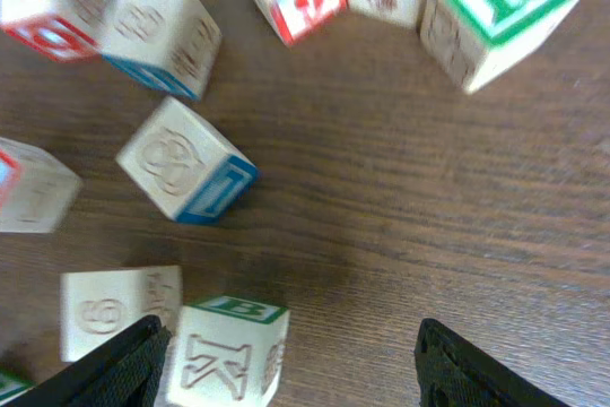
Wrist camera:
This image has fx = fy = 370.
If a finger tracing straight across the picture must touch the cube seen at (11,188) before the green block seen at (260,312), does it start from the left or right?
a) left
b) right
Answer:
a) left
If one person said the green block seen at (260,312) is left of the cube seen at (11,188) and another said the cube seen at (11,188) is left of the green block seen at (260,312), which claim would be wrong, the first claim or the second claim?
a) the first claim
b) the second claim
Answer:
a) the first claim
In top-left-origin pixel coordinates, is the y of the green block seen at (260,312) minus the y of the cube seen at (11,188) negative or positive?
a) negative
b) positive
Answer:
b) positive
